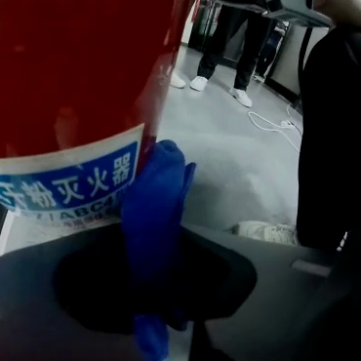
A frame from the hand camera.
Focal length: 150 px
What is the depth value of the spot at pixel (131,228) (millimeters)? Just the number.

83

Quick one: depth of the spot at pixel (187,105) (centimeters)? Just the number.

77.5

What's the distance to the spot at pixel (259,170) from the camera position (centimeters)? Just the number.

60.7

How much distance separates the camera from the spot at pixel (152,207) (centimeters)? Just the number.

8.8

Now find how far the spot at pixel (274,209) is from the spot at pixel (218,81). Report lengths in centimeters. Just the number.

142.5

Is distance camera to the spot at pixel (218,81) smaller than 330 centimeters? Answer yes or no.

Yes.

